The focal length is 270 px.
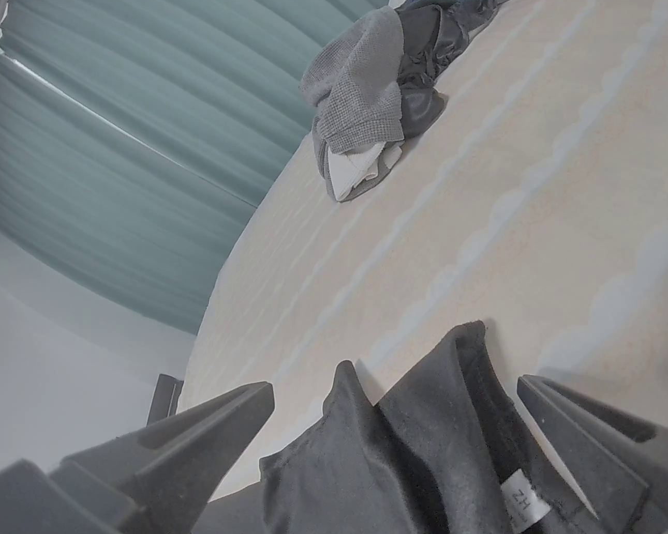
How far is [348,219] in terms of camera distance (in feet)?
1.000

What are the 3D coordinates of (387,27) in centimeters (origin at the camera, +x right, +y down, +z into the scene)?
(5.0, -28.1, 24.0)

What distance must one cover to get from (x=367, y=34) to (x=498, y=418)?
35.5 cm

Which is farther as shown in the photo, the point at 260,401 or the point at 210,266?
the point at 210,266

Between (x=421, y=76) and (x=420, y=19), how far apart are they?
79 mm

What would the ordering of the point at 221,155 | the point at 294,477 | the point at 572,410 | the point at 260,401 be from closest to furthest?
1. the point at 572,410
2. the point at 260,401
3. the point at 294,477
4. the point at 221,155

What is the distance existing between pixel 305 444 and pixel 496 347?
16.7cm

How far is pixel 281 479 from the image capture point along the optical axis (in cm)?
19.8

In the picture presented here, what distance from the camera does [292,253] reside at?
0.438 meters

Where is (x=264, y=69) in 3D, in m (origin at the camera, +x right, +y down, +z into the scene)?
(-0.406, -1.015, 1.203)

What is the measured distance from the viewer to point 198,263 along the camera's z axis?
196.9cm

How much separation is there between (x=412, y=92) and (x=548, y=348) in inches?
10.20

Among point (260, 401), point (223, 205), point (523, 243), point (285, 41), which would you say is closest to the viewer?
point (260, 401)

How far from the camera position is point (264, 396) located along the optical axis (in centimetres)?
9.2

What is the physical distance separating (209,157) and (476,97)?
5.375 feet

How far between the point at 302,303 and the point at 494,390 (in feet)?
0.795

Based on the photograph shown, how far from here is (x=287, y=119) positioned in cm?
138.2

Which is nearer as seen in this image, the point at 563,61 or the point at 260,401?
the point at 260,401

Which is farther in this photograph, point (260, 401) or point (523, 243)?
point (523, 243)

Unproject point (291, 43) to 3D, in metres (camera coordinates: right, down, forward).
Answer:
(-0.268, -1.126, 1.124)

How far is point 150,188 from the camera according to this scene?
1.565 metres

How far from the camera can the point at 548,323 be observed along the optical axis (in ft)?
0.288

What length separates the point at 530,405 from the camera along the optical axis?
0.238 ft
